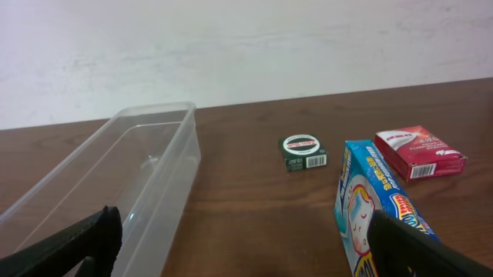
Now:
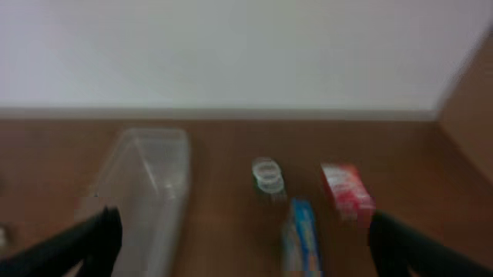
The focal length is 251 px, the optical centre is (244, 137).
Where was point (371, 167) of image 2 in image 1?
[443, 132]
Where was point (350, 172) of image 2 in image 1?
[418, 132]
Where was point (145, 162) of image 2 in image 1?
[145, 150]
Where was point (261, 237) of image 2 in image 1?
[302, 221]
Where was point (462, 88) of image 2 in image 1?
out of view
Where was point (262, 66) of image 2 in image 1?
[278, 40]
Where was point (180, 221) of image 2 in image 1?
[184, 211]
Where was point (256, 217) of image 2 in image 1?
[291, 198]
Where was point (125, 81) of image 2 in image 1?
[130, 80]
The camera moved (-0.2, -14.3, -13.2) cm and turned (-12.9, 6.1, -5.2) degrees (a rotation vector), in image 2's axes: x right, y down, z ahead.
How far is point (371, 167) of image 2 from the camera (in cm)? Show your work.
Match in image 1: (443, 132)
Lens distortion: small
Corrected for the turn = (443, 132) rotated by (12.9, -6.1, 5.2) degrees = (408, 93)
Parallax in y = 93 - 167 = -74 px
Pixels from centre = 93 - 137 = -44 px
Depth = (focal length * move down - pixels from centre * move ahead) / parallax = (251 * (-14.3) - (-44) * (-13.2)) / (-74) = (-3589.3 - 580.8) / (-74) = -4170.1 / (-74) = 56.4 cm
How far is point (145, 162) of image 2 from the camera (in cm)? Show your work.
Match in image 1: (145, 150)
Lens distortion: small
Corrected for the turn = (145, 150) rotated by (12.9, -6.1, 5.2) degrees = (112, 81)
Parallax in y = 81 - 162 = -81 px
Pixels from centre = 81 - 137 = -56 px
Depth = (focal length * move down - pixels from centre * move ahead) / parallax = (251 * (-14.3) - (-56) * (-13.2)) / (-81) = (-3589.3 - 739.2) / (-81) = -4328.5 / (-81) = 53.4 cm
